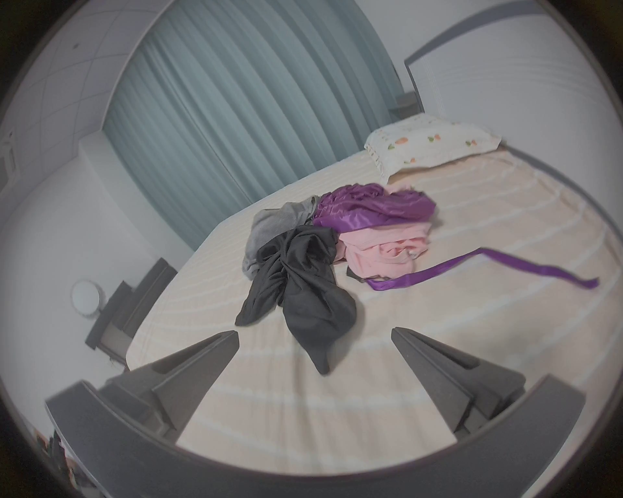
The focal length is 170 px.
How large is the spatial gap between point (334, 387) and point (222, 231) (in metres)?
1.286

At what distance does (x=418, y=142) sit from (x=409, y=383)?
24.54 inches

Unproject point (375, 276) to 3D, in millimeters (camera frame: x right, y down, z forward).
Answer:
(108, 45, 268)

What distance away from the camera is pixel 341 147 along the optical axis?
1.256m

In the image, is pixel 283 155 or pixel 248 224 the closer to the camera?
pixel 248 224

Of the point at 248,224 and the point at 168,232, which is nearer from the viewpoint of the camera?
the point at 248,224

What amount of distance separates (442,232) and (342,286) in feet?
0.702

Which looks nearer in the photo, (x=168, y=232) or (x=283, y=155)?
(x=283, y=155)

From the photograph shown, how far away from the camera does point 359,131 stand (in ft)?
3.838

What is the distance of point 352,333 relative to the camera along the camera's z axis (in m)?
0.230

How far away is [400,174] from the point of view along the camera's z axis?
1.564 feet

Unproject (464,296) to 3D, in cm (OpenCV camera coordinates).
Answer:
(21.0, 6.4, 17.6)

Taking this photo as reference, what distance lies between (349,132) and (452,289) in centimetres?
139.0

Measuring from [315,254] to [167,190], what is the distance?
2527mm

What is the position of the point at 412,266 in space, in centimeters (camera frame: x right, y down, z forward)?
(16.4, 2.8, 24.7)

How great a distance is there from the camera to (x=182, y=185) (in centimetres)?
168.6

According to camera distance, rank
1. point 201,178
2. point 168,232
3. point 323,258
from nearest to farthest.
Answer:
point 323,258 < point 201,178 < point 168,232

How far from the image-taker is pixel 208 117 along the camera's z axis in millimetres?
1156

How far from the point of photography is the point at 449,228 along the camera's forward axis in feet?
0.856

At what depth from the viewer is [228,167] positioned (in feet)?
4.874

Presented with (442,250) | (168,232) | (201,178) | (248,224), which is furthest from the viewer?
(168,232)

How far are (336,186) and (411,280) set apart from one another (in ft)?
1.831

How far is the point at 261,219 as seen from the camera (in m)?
0.488
